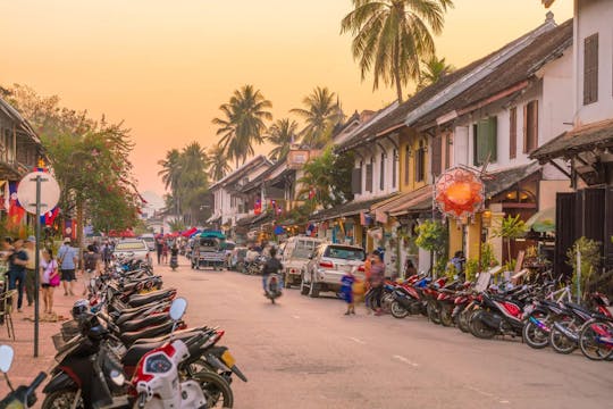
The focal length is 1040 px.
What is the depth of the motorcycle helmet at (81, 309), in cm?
1037.5
